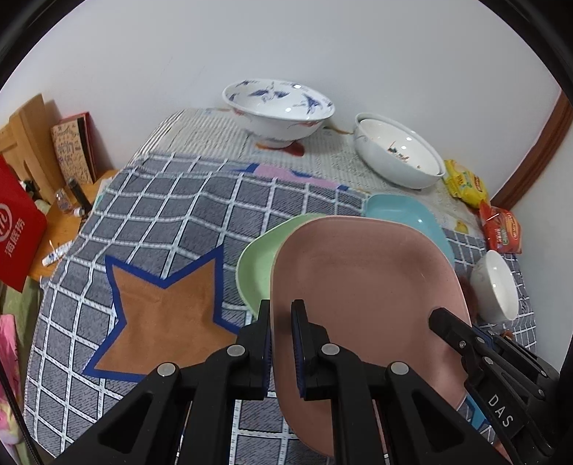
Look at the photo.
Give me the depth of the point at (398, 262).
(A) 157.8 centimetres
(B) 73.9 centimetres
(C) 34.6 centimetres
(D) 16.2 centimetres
D

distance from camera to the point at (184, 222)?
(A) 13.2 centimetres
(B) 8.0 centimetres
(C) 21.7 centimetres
C

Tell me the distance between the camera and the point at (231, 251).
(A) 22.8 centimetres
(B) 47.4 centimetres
A

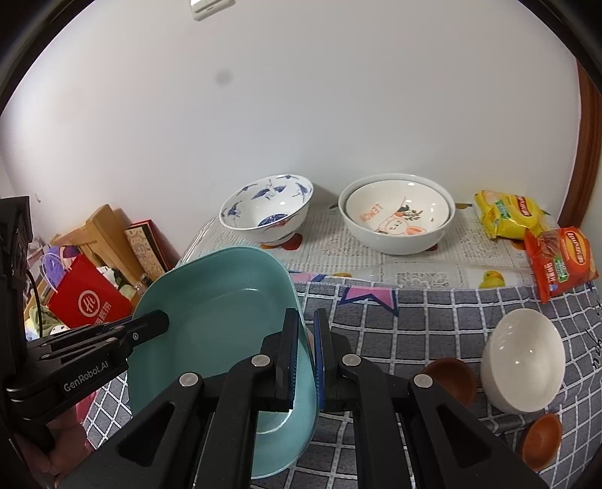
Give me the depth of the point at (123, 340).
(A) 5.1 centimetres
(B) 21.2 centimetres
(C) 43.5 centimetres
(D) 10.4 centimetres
D

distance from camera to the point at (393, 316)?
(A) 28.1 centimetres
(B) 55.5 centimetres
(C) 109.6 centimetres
A

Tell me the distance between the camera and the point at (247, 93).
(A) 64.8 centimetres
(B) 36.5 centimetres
B

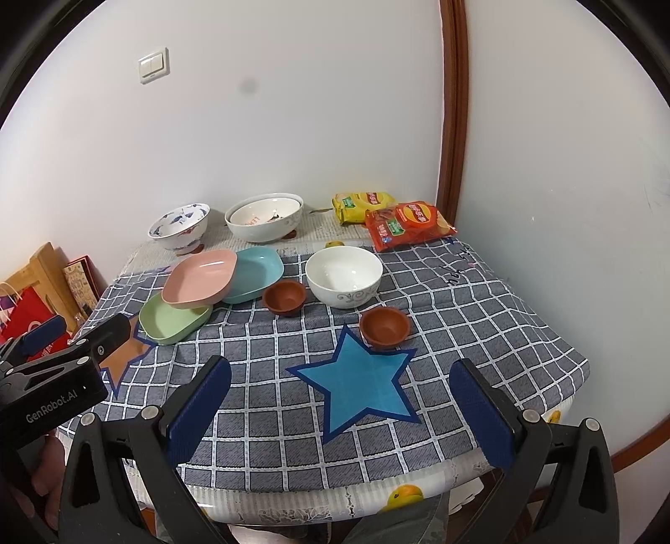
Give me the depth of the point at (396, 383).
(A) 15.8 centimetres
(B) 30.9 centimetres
B

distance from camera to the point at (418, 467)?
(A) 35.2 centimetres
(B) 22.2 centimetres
B

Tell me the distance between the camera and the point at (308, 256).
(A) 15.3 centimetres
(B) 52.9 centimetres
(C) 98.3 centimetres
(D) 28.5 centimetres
B

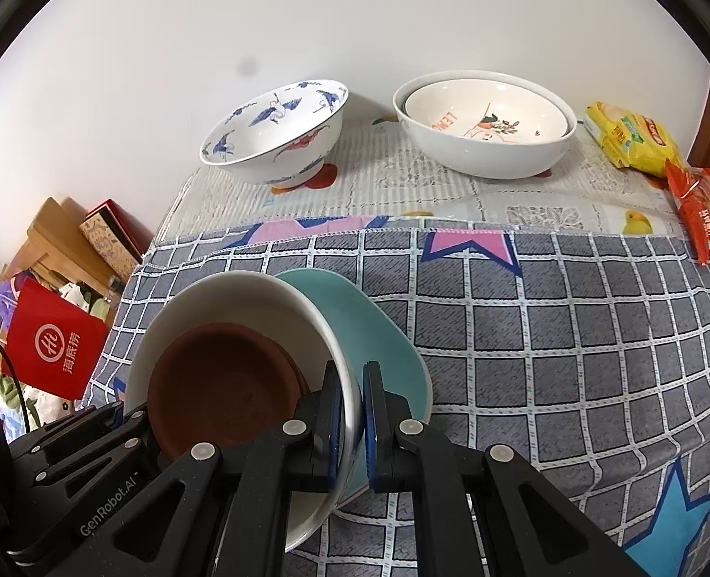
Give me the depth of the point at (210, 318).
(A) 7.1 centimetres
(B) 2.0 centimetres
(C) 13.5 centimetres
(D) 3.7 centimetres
C

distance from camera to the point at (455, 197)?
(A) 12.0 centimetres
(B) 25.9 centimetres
B

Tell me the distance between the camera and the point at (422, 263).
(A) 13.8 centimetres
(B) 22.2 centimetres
B

